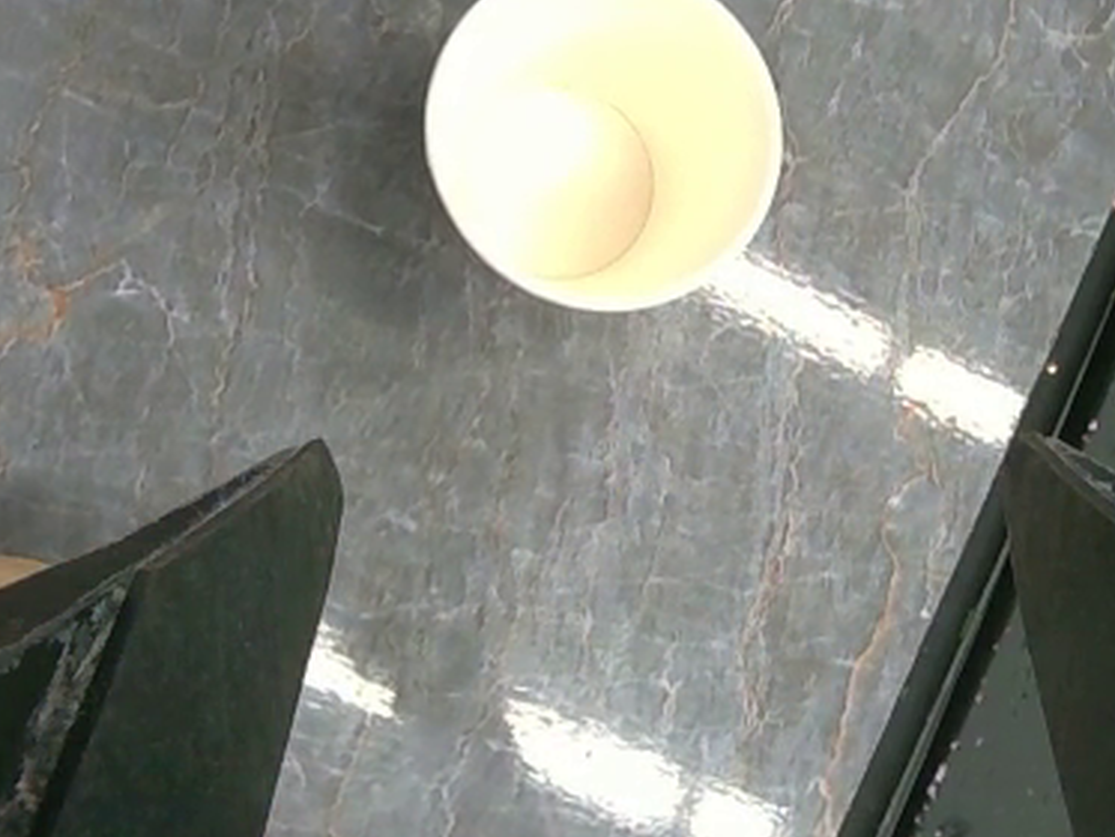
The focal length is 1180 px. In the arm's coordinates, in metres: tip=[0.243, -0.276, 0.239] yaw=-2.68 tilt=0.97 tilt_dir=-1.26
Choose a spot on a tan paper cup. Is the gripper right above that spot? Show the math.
Tan paper cup: pixel (599, 109)
Going straight down, the gripper lands at: (518, 433)
Offset right in the image ≈ 0.024 m
Offset up in the image ≈ 0.104 m
Image right, in the arm's axes = (cos(yaw), sin(yaw)) = (cos(-2.68), sin(-2.68)) = (-0.895, -0.445)
Image up, in the arm's axes = (-sin(yaw), cos(yaw)) = (0.445, -0.895)
Move = offset right · image right + offset up · image up = 0.024 · (-0.895, -0.445) + 0.104 · (0.445, -0.895) = (0.025, -0.104) m
Target = tip + move = (0.243, -0.276) + (0.025, -0.104) = (0.268, -0.380) m
Length of the move = √(0.025² + (-0.104)²) = 0.107 m
Lined up (within 0.02 m)? 0.107 ≥ 0.02, so no
